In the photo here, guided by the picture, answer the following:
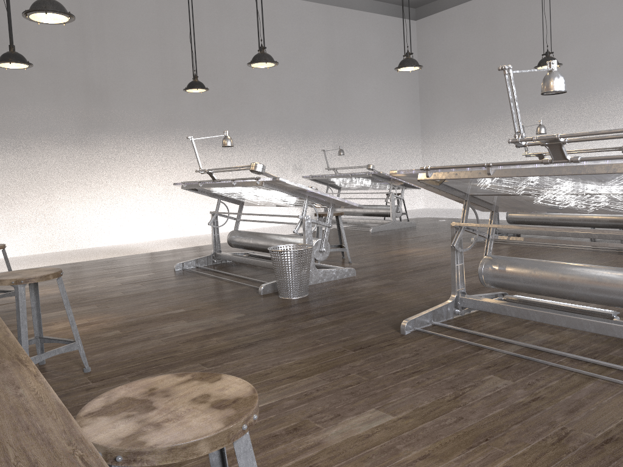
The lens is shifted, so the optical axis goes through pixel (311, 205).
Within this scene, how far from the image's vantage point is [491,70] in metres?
11.0

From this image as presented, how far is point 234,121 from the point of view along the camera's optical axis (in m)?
9.71

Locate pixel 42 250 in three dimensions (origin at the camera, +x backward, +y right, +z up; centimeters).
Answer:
(-786, -393, -65)

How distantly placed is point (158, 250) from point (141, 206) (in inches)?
62.3

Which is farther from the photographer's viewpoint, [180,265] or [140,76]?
[140,76]

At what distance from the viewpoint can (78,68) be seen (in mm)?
8137

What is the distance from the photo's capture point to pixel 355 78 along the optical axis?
11.4 m

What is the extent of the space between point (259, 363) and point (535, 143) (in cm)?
163

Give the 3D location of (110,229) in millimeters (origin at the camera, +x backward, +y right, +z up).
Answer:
(-8439, -3150, -379)

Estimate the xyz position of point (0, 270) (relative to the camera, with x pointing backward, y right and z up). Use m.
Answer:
(-6.34, -3.66, -0.77)

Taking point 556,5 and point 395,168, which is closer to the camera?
point 556,5

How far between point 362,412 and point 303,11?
9.71 metres

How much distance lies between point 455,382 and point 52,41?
7.82 metres

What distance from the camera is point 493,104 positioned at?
11.0m

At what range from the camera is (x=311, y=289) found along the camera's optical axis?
4319 millimetres

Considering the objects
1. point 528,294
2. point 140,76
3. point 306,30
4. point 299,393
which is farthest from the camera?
point 306,30

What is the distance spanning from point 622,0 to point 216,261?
796 centimetres

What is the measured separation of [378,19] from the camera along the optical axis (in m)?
11.8

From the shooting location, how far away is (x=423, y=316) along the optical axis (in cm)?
310

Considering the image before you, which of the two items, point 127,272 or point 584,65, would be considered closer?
point 127,272

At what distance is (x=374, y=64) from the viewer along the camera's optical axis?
11722 mm

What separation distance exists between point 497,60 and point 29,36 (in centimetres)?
842

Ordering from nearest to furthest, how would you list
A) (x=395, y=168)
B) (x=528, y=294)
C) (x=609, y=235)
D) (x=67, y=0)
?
(x=528, y=294), (x=609, y=235), (x=67, y=0), (x=395, y=168)
